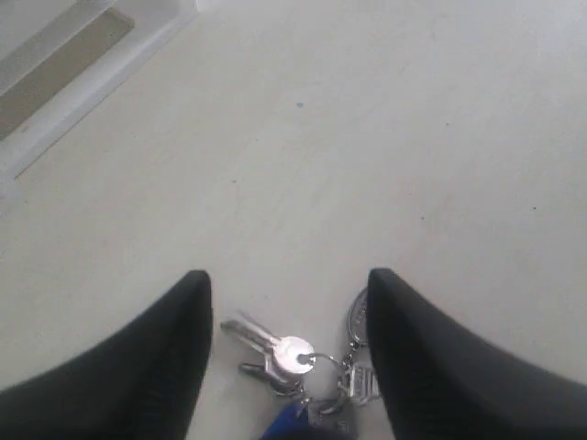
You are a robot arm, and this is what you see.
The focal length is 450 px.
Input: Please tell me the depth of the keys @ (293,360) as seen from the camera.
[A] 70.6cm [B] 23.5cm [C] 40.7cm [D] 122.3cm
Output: [B] 23.5cm
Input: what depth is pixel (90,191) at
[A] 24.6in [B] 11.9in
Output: [B] 11.9in
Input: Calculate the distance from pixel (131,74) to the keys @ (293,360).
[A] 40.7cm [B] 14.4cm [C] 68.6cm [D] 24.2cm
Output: [D] 24.2cm
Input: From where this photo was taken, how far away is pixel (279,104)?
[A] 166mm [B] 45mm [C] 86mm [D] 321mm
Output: [D] 321mm
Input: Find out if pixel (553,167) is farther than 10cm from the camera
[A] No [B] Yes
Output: [B] Yes
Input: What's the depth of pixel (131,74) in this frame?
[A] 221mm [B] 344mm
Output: [B] 344mm
